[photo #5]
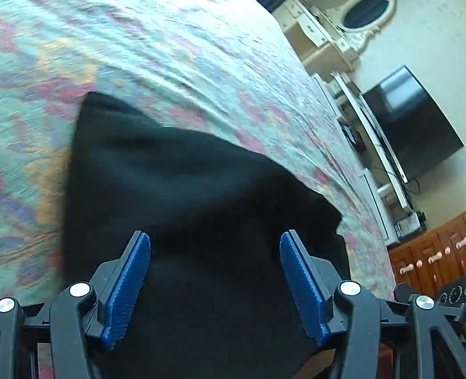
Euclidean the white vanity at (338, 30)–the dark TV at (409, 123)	1.411 m.
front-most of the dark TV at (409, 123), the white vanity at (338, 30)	The dark TV.
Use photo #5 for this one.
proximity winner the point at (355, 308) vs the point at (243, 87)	The point at (355, 308).
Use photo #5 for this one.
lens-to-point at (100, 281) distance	0.082 m.
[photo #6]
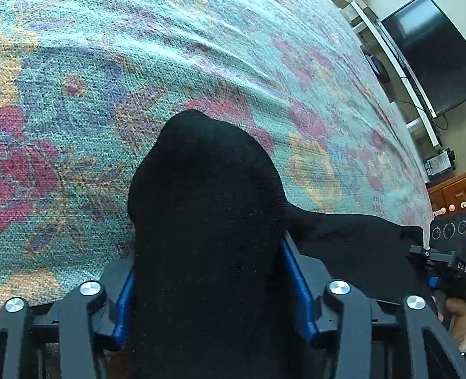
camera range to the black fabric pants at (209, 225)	0.095 m.
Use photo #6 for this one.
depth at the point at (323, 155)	0.245 m.
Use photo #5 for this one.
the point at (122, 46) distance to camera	0.259 m.
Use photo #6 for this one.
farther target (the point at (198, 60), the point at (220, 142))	The point at (198, 60).
